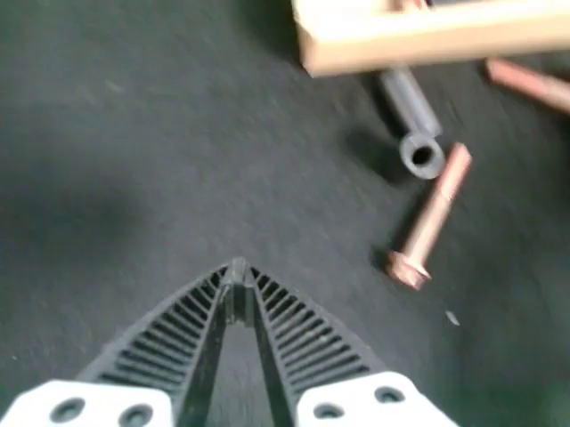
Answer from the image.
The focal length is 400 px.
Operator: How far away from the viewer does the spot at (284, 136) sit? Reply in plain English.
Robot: As far as I can tell, the spot at (284, 136) is 8.1 inches from the camera.
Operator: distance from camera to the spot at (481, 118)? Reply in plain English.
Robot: Measured from the camera, the spot at (481, 118) is 8.1 inches away.
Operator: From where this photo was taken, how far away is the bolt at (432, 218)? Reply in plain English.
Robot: The bolt at (432, 218) lies at roughly 7.6 inches from the camera.
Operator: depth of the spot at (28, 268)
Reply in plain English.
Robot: The camera sees the spot at (28, 268) at a depth of 8.0 inches.
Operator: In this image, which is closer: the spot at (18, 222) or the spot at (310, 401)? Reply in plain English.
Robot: Depth-wise, of the spot at (18, 222) and the spot at (310, 401), the nearer is the spot at (310, 401).
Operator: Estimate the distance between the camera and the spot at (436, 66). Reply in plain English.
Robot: From the viewpoint of this photo, the spot at (436, 66) is 8.1 inches away.
